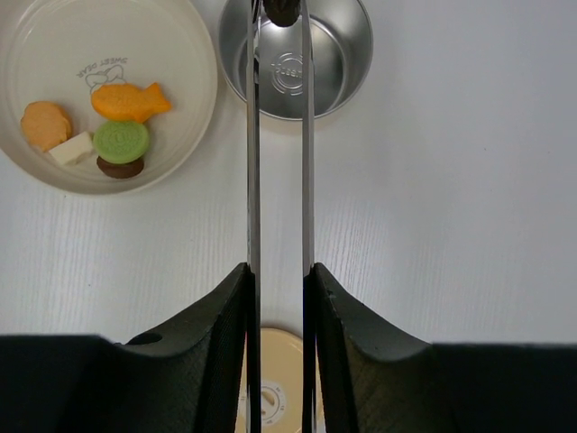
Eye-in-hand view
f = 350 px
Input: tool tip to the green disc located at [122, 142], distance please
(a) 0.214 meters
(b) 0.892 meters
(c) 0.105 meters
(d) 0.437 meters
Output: a
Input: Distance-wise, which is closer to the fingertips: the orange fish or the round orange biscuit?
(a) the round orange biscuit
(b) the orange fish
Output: b
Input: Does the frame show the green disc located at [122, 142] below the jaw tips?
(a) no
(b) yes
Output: a
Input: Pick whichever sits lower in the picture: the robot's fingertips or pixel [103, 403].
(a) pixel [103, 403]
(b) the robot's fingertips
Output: a
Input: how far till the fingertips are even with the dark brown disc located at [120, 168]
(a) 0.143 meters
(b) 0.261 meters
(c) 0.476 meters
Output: a
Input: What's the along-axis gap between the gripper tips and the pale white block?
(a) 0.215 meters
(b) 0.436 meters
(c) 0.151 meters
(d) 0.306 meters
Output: c
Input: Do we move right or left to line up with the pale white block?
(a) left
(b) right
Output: a
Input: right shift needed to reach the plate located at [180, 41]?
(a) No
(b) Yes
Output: a
